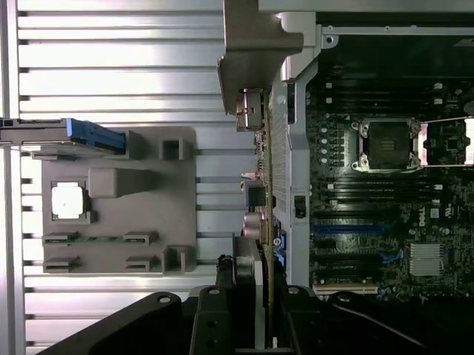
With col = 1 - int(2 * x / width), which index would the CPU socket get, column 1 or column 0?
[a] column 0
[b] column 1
a
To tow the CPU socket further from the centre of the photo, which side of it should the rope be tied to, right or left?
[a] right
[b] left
a
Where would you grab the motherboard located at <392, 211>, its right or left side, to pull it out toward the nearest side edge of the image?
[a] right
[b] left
a
